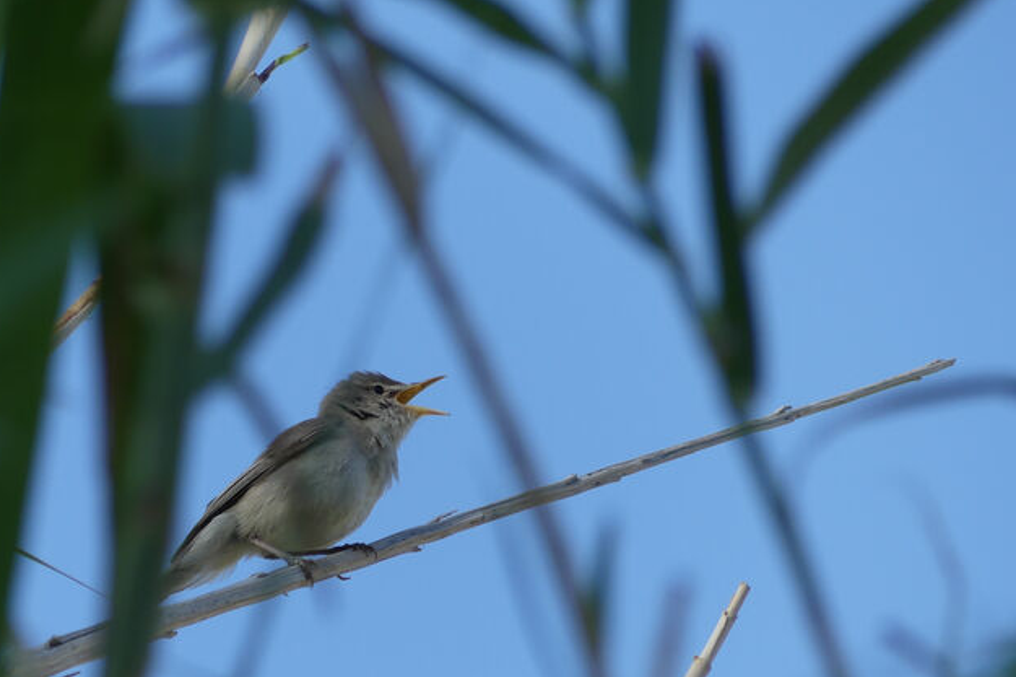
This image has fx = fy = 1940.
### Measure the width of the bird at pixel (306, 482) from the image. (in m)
0.046 metres

